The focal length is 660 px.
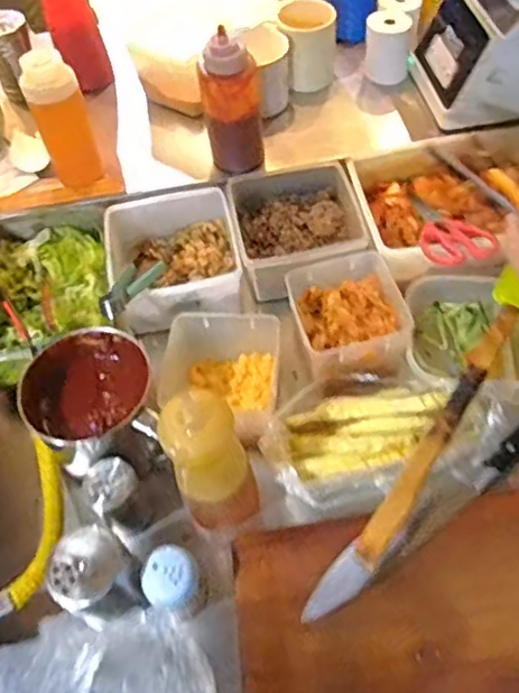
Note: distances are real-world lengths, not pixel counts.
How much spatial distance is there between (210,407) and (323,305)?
9.92 inches

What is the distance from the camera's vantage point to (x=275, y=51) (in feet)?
2.713

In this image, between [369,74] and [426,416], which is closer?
[426,416]

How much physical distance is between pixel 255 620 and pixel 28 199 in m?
0.549

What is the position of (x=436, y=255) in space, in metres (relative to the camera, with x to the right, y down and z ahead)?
(0.190, -0.099, 0.686)

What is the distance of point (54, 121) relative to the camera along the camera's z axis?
766 millimetres

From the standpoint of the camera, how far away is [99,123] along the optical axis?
0.917 meters

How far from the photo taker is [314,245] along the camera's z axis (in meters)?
0.819

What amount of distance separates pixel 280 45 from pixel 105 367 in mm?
473

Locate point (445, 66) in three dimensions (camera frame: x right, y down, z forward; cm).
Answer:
(24.4, -36.8, 82.2)

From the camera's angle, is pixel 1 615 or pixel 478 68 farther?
pixel 478 68

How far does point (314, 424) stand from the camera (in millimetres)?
671

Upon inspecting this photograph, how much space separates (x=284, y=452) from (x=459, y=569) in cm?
18.9

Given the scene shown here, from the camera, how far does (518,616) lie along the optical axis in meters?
0.578

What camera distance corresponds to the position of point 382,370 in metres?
0.689

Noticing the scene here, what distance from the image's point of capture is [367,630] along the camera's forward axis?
0.586 m

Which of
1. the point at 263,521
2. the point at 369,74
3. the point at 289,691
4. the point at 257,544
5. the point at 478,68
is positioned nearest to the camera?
the point at 289,691

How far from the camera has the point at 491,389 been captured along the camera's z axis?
2.167ft

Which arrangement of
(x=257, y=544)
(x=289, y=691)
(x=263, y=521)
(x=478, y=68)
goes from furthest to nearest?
(x=478, y=68)
(x=263, y=521)
(x=257, y=544)
(x=289, y=691)

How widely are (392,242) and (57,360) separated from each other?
0.409 m

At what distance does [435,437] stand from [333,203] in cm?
35.4

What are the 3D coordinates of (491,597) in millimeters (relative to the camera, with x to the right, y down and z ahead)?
(206, 220, 588)

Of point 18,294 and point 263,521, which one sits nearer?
point 263,521
